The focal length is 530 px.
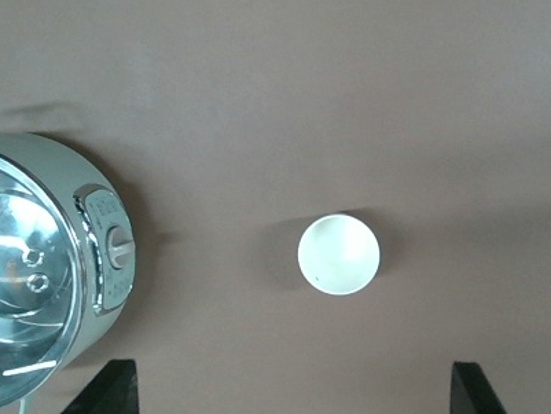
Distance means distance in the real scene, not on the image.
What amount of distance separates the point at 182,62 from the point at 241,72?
0.064 m

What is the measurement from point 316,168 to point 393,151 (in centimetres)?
8.5

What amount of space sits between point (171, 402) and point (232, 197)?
0.812ft

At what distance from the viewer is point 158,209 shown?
599mm

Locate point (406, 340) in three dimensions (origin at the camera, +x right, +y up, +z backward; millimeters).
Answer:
(147, -150, -592)

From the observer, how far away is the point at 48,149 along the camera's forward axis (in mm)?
529

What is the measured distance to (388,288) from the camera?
58.7 centimetres

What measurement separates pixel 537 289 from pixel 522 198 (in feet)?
0.342

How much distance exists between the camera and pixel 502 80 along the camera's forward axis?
54.4 cm

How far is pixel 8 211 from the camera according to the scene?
0.528 m

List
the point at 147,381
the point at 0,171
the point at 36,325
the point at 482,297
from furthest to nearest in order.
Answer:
the point at 147,381 > the point at 482,297 > the point at 36,325 > the point at 0,171

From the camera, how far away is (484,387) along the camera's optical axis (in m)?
0.132

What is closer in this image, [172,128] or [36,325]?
[36,325]

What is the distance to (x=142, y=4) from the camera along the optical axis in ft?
1.867

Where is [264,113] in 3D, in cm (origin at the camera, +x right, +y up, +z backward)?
(-1.1, 10.0, -57.3)

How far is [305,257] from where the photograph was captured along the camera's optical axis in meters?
0.525

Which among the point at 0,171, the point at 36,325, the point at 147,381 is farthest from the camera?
the point at 147,381

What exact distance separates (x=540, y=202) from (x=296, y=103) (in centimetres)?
28.8

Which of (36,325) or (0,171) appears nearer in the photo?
(0,171)

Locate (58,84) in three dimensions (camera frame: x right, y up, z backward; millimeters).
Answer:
(-231, 132, -589)

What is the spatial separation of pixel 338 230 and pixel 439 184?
12.9cm

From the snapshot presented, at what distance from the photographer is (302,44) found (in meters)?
0.559

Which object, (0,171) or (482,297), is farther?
(482,297)
